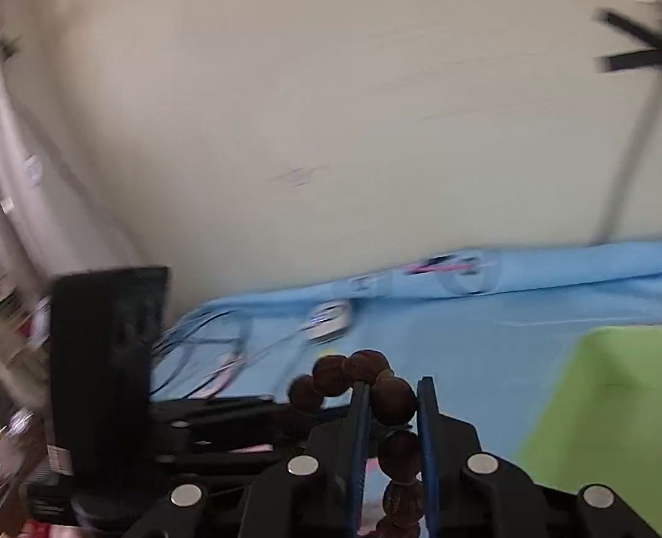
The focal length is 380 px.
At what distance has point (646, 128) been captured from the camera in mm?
263

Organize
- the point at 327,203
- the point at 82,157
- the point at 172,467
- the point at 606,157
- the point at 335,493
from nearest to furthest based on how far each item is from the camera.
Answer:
the point at 335,493 → the point at 172,467 → the point at 606,157 → the point at 327,203 → the point at 82,157

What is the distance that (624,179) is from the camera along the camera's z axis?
0.303 m

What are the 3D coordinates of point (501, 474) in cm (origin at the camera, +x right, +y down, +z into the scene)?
(3.4, 4.3, 6.5)

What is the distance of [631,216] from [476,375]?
0.250m

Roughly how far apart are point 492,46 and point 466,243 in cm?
24.0

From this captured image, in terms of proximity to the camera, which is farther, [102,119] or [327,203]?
[102,119]

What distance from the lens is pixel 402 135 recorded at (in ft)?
1.364

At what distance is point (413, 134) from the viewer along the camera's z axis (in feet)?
1.340

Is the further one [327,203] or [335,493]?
[327,203]

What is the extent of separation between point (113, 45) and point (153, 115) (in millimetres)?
190

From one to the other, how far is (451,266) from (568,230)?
0.148 meters

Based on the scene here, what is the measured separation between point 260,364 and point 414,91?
412 millimetres

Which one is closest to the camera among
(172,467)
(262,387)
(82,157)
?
(172,467)

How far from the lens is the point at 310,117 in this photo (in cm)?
46.1

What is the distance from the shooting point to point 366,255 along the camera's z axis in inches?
21.04

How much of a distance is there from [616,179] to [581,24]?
16.9 centimetres

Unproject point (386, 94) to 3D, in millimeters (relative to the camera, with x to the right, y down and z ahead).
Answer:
(57, -201, 398)

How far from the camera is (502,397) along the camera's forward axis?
0.288 metres

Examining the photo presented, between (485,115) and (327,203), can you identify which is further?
(327,203)

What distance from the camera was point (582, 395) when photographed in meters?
0.223

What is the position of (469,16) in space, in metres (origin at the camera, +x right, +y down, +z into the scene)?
(0.126, -0.261, 0.304)

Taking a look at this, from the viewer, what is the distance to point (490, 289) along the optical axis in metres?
0.414
